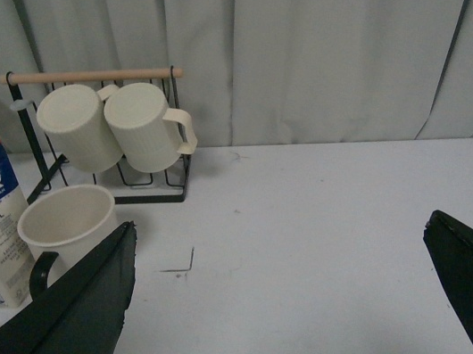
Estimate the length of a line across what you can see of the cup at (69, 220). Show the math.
Real size ~ 9.6 cm
Endpoints: (31, 252), (107, 190)
Apparent size = sqrt((107 - 31)**2 + (252 - 190)**2) = 98 px
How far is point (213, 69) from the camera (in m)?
0.540
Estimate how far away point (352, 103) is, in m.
0.589
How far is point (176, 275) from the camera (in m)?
0.401
